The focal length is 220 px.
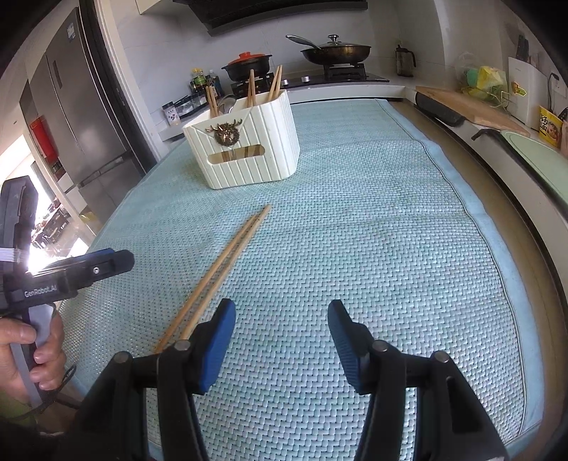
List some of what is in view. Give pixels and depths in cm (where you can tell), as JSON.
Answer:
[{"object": "holder", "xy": [245, 149], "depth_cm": 30.1}, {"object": "cutting board", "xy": [472, 106]}, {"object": "fridge", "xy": [74, 117]}]

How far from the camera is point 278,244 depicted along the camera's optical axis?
247mm

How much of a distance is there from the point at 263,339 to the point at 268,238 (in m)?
0.12

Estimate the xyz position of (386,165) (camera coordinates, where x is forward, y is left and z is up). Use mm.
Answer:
(309, -173, 131)

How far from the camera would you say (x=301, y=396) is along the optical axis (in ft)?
0.45

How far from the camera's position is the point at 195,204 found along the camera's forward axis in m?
0.36

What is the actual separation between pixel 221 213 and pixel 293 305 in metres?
0.18

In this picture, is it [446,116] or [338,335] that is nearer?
[338,335]

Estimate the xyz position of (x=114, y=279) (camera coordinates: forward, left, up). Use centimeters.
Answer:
(28.0, 27.4, -5.6)

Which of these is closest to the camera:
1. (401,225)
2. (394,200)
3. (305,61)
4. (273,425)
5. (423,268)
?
(273,425)

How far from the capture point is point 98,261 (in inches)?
4.93

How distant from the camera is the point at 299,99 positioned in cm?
64.8

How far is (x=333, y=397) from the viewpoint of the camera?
13.0 cm

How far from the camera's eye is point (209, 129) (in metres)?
0.28

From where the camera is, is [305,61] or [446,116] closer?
[446,116]

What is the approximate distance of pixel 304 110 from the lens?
59.5 cm

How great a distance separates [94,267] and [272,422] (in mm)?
179

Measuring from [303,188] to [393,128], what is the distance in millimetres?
320
